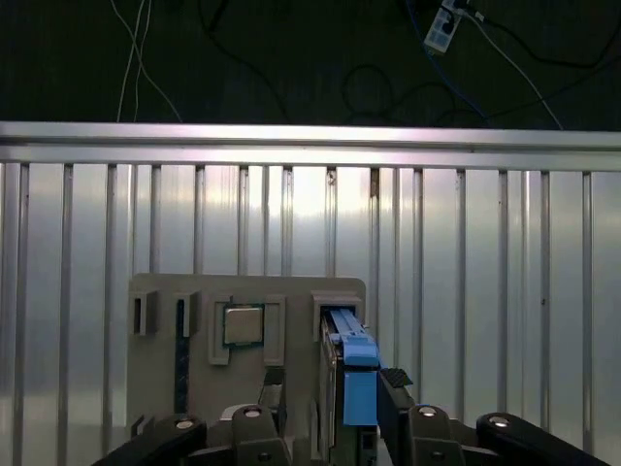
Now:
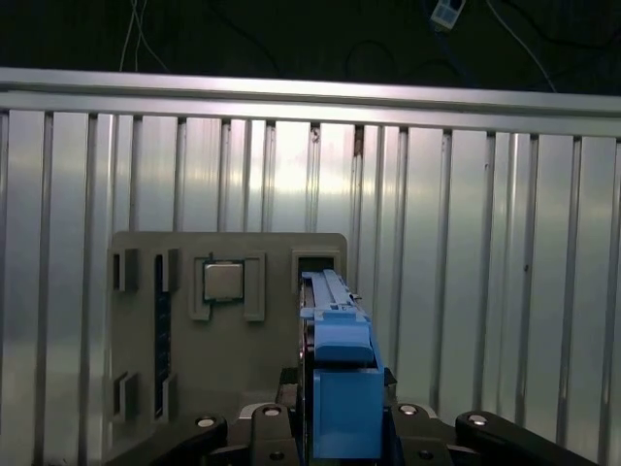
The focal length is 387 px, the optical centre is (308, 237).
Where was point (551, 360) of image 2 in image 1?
[573, 393]
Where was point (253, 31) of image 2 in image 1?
[252, 60]
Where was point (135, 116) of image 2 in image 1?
[153, 165]
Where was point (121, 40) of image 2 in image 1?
[122, 71]
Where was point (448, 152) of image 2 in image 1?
[462, 191]
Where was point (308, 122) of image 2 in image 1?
[324, 166]
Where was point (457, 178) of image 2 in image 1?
[472, 215]
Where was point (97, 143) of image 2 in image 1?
[116, 192]
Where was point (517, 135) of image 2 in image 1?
[528, 172]
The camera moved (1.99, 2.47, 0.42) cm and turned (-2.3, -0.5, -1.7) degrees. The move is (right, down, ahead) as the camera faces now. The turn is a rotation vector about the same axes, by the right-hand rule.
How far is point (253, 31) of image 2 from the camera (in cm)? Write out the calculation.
In image 1: (252, 60)
Lens distortion: small
Without the rotation = (252, 60) rotated by (2.3, 0.5, 1.7) degrees = (260, 40)
Parallax in y = 40 − 31 = 9 px, too small to triangulate
Estimated depth ≈ 116.3 cm
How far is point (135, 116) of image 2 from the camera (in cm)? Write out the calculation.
In image 1: (153, 165)
Lens distortion: small
Without the rotation = (153, 165) rotated by (2.3, 0.5, 1.7) degrees = (158, 145)
Parallax in y = 145 − 116 = 29 px
Pixels from centre = 145 − 237 = -92 px
Depth = (focal length × move down − pixels from centre × move ahead) ÷ parallax = (387 × 2.47 − (-92) × 0.42) ÷ 29 = (955.89 − (-38.64)) ÷ 29 = 994.53 ÷ 29 = 34.3 cm
